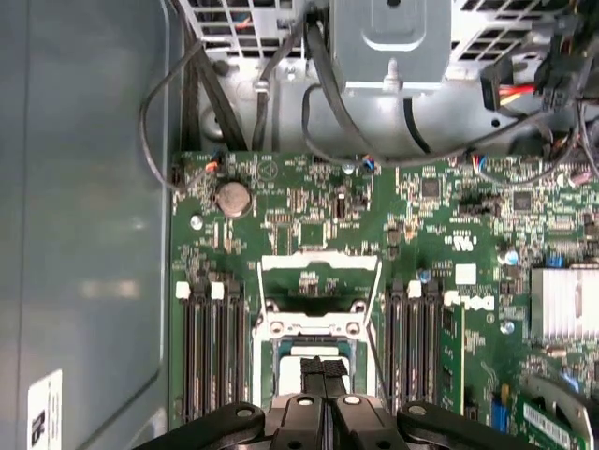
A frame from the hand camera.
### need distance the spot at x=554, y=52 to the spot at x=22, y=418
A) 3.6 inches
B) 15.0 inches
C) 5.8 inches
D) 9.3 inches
D

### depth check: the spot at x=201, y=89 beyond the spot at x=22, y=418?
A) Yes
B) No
A

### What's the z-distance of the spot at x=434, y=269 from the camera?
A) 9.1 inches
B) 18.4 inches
A

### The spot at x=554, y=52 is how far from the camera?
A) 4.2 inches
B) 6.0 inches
B

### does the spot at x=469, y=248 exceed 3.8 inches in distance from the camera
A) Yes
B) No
A

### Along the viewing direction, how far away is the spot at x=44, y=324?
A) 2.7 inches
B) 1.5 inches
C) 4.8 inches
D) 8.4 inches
C

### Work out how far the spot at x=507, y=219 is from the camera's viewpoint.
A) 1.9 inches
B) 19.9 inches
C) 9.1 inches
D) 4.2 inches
C

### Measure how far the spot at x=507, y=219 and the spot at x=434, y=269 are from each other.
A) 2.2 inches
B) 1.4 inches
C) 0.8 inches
A

